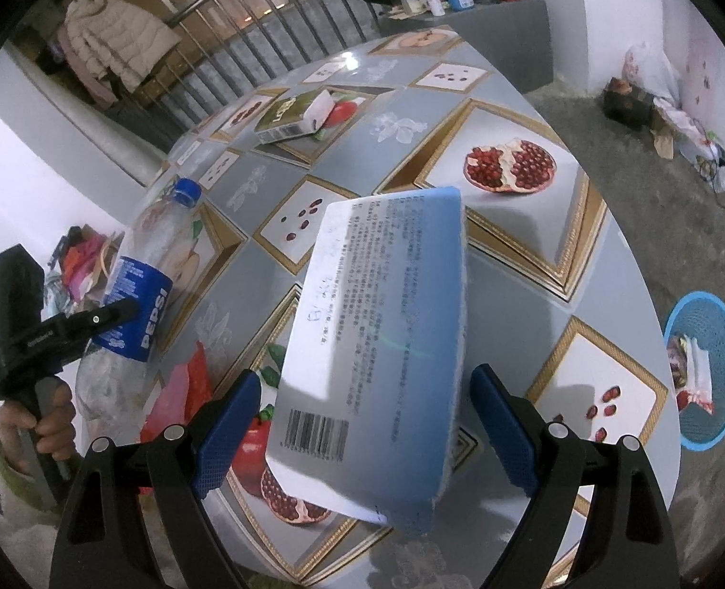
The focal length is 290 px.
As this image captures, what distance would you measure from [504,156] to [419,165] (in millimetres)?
60

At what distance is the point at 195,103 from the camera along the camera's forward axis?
1.767m

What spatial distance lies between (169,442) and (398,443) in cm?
7.2

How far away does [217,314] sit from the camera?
20.1 cm

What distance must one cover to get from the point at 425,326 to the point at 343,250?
5.5cm

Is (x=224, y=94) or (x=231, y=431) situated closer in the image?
(x=231, y=431)

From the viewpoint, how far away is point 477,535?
0.281 ft

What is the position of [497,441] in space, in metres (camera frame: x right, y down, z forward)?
(0.045, 0.049, 0.082)

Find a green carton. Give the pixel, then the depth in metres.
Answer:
(295, 113), 0.238 metres

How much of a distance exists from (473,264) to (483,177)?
64mm

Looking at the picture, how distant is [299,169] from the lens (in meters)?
0.237

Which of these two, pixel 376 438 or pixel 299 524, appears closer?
pixel 376 438

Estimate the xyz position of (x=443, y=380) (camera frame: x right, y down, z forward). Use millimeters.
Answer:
(27, 29, 93)

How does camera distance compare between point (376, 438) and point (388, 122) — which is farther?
point (388, 122)

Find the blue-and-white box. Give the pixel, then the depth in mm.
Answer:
(376,342), 109 mm

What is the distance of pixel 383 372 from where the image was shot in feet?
0.336

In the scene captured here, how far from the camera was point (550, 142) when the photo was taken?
0.503 feet

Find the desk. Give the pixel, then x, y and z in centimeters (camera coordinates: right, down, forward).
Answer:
(533,275), at (8.3, -0.9, 12.5)

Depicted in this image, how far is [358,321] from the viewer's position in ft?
0.379

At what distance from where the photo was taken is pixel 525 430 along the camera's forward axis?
6.8cm
